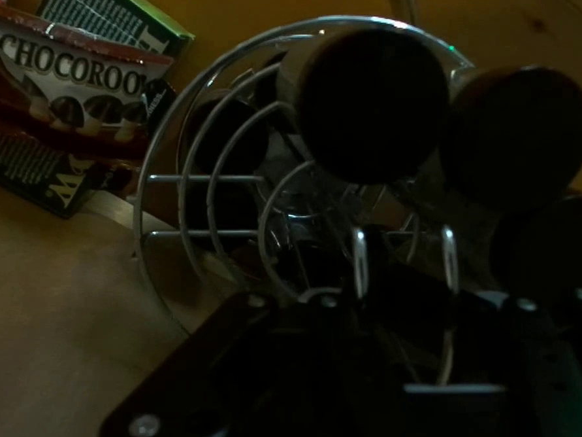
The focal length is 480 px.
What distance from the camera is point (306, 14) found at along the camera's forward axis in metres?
0.350

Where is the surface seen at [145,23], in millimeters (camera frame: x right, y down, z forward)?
(-82, -109, 270)

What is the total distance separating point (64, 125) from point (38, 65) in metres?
0.034

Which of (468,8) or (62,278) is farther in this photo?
(468,8)

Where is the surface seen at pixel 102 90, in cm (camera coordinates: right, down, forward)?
(-9.6, -6.5, 24.5)

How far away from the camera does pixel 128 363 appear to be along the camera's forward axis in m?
0.240

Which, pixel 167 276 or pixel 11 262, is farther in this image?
pixel 167 276

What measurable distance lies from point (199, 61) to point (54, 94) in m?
0.135

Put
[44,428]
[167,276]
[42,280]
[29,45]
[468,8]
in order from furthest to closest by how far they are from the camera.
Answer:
[468,8]
[167,276]
[42,280]
[29,45]
[44,428]

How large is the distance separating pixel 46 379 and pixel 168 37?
18.9 centimetres

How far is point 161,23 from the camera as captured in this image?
27.3 cm

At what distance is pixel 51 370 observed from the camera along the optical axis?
0.689 ft

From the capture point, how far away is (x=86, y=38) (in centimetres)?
23.4

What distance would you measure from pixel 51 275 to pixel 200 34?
0.198 meters

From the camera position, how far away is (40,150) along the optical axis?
0.287 meters

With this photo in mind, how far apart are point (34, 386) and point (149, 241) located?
15.6 cm

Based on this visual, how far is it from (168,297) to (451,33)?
28.0cm

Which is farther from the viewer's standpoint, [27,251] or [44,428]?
[27,251]

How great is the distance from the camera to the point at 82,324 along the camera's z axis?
24.3cm

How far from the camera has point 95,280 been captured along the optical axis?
0.277m

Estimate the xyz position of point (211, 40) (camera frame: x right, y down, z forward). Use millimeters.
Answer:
(-58, -130, 351)

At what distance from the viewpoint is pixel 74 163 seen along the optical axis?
291 mm

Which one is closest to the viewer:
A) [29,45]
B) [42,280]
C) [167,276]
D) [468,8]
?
[29,45]
